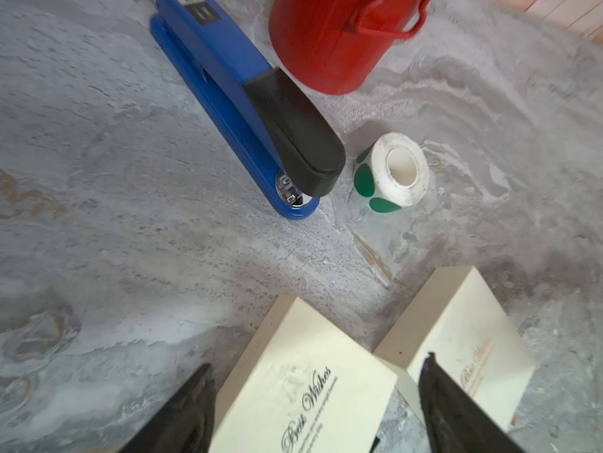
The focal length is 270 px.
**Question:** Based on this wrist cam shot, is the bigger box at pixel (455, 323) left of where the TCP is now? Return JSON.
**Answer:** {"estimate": false}

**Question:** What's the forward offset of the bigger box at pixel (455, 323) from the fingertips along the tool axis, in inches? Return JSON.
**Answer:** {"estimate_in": 2.7}

